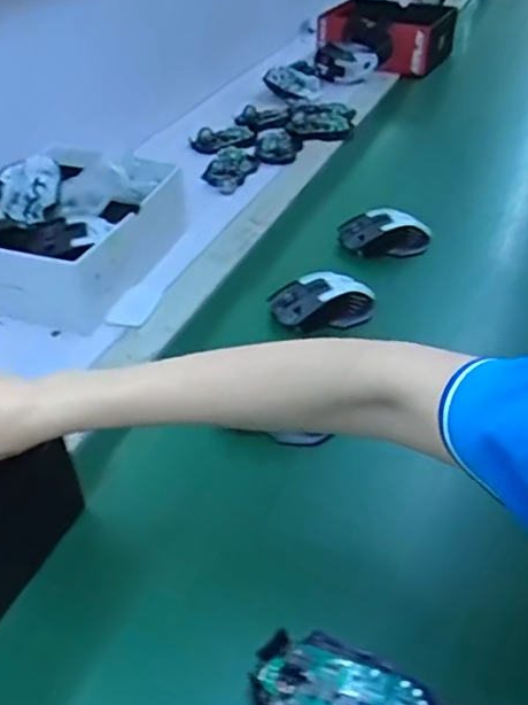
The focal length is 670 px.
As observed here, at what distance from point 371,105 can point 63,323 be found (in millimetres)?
751

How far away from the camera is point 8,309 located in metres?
0.699

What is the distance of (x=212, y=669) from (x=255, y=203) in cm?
59.6

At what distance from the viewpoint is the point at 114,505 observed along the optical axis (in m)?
0.487

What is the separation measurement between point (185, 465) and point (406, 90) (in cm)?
105.7

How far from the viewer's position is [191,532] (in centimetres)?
48.2

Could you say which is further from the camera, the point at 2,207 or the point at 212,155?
the point at 212,155

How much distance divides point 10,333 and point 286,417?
1.367 ft

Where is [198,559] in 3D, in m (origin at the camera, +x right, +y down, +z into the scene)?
(-0.048, 0.151, 0.485)

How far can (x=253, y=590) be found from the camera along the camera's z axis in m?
0.481

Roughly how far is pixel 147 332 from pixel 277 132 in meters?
0.529

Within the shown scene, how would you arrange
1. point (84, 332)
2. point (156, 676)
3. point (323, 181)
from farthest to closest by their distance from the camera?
point (323, 181), point (84, 332), point (156, 676)

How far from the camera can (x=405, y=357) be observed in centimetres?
39.2

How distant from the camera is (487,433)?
1.064ft

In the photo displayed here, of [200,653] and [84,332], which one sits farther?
[84,332]

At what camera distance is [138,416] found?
0.406 meters

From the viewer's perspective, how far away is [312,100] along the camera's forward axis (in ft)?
3.843

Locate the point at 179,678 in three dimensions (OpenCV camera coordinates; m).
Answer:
(-0.061, 0.234, 0.476)

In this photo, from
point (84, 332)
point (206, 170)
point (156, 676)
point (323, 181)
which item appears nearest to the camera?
point (156, 676)

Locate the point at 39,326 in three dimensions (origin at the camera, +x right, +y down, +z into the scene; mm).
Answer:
(-237, -27, 704)

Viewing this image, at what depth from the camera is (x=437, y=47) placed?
1298 mm

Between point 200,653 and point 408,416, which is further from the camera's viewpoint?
point 200,653

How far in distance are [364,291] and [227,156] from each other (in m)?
0.406
